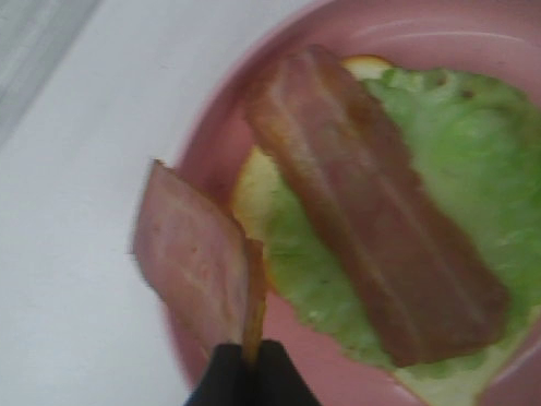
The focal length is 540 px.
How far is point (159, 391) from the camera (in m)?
0.248
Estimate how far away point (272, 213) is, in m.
0.212
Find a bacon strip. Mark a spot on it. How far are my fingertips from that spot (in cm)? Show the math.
Where the fingertips would meet: at (246, 384), depth ≈ 12.0 cm
Bacon strip: at (435, 305), depth ≈ 20.4 cm
Ahead = object depth - fingertip depth = 20.4 - 12.0 = 8.4 cm
Right of the fingertips ≈ 7.0 cm
Down from the fingertips ≈ -0.8 cm
Distance = √(ahead² + right² + down²) = √(8.4² + 7.0² + (-0.8)²) = 11.0 cm
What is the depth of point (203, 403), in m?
0.090
